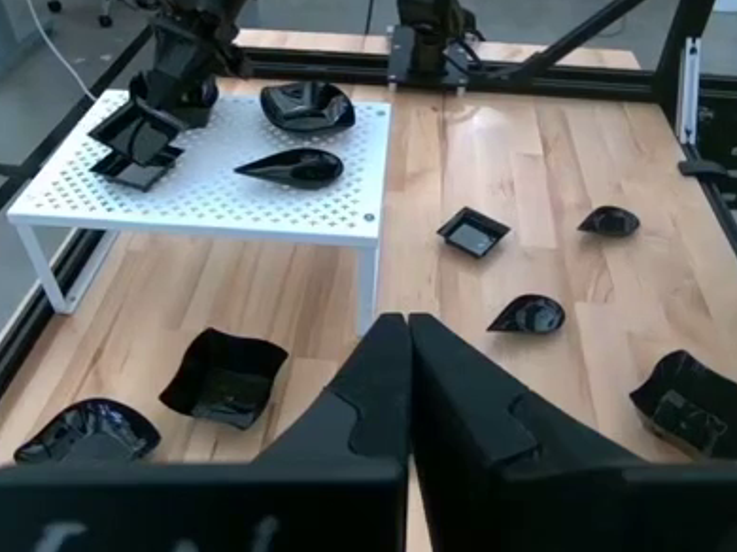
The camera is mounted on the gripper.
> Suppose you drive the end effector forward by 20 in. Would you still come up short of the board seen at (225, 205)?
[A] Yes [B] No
B
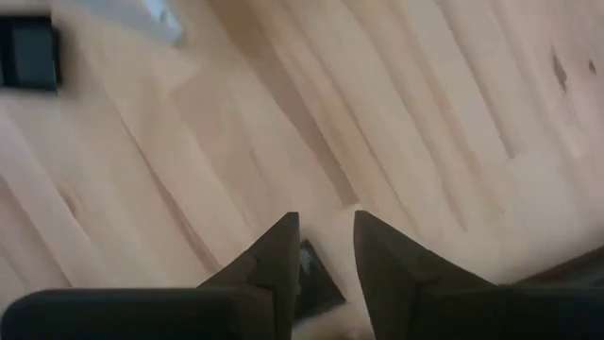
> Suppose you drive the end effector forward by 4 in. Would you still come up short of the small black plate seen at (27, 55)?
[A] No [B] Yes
B
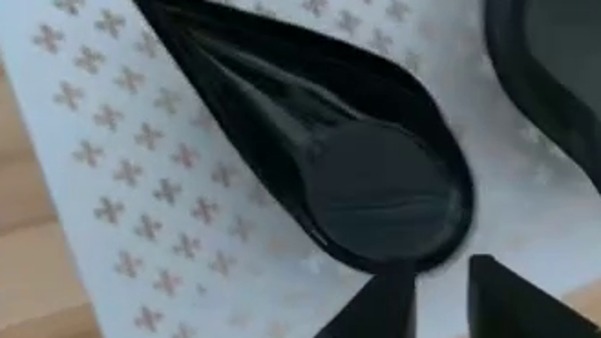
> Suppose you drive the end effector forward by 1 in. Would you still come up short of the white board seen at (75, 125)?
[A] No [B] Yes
B
